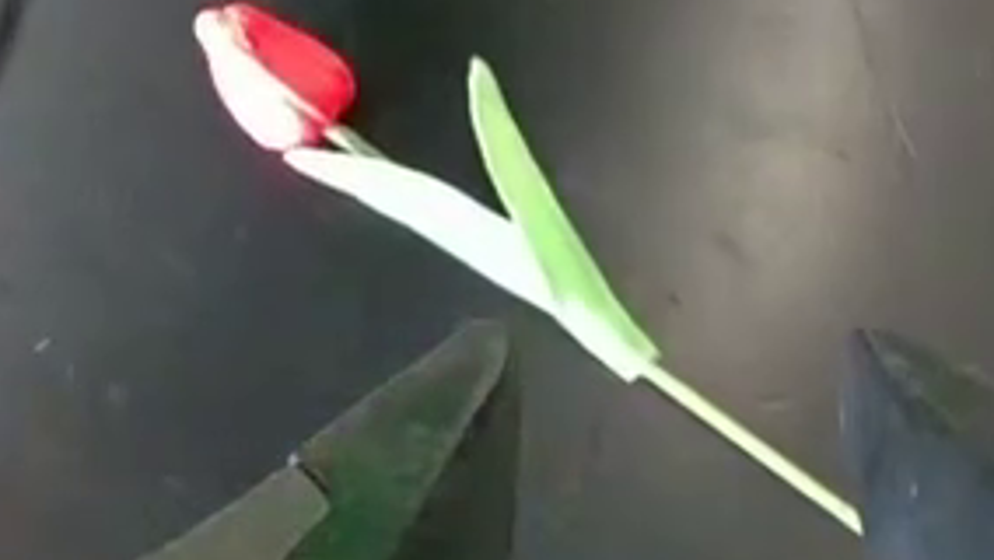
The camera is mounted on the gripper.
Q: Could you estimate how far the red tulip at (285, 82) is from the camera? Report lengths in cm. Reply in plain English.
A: The camera sees the red tulip at (285, 82) at a depth of 30.6 cm.
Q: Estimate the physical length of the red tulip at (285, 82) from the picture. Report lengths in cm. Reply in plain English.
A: The real-world length of the red tulip at (285, 82) comes to approximately 4.6 cm.
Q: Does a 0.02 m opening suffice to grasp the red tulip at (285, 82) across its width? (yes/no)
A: no
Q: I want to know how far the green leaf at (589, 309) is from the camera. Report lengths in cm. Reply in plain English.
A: Along the camera's viewing axis, the green leaf at (589, 309) is 30.2 cm out.
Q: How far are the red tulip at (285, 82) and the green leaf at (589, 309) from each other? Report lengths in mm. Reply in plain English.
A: Straight-line distance, the red tulip at (285, 82) to the green leaf at (589, 309): 102 mm.
